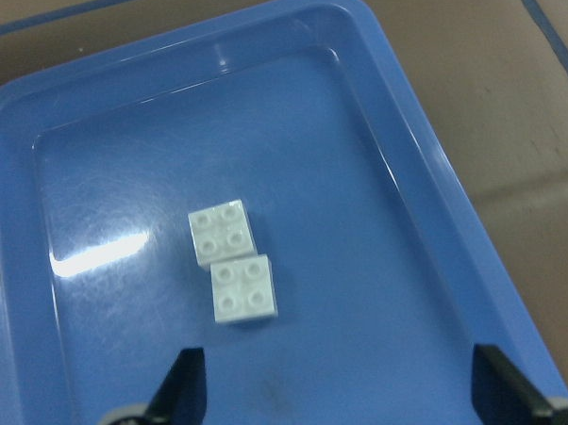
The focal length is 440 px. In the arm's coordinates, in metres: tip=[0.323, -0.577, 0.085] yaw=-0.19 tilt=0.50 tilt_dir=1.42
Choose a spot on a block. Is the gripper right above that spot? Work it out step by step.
Block: pixel (242, 283)
Going straight down, the gripper lands at: (331, 368)
Error right in the image ≈ -0.047 m
Error up in the image ≈ 0.043 m
Image right, in the arm's axes = (cos(yaw), sin(yaw)) = (cos(-0.19), sin(-0.19)) = (0.982, -0.189)
Image up, in the arm's axes = (-sin(yaw), cos(yaw)) = (0.189, 0.982)
Move = error right × image right + error up × image up = -0.047 × (0.982, -0.189) + 0.043 × (0.189, 0.982) = (-0.038, 0.051) m
Target = tip + move = (0.323, -0.577) + (-0.038, 0.051) = (0.285, -0.526) m
Length of the move = √((-0.038)² + 0.051²) = 0.064 m
Lined up (within 0.02 m)? 0.064 ≥ 0.02, so no
